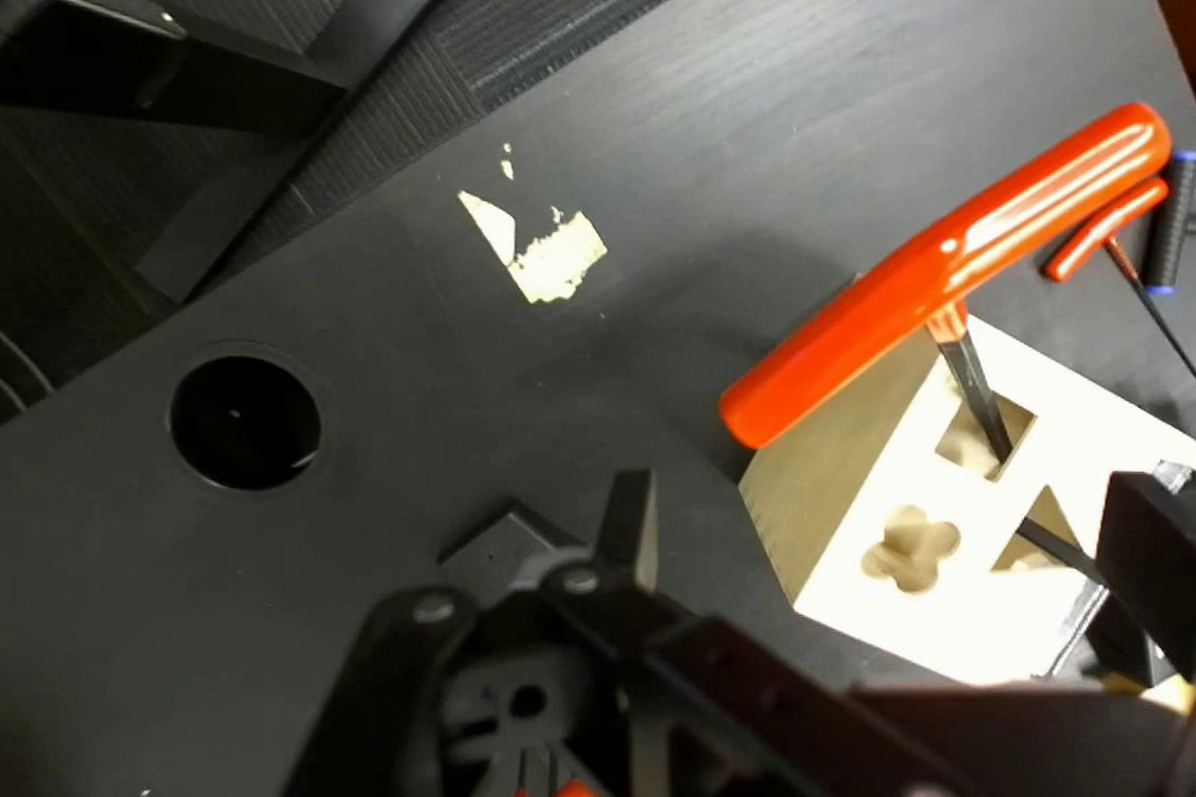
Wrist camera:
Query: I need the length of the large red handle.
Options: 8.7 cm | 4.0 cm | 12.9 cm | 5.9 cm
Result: 12.9 cm
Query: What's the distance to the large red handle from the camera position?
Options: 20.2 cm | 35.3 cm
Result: 20.2 cm
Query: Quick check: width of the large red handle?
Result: 1.9 cm
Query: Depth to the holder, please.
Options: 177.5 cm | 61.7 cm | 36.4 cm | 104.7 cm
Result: 36.4 cm
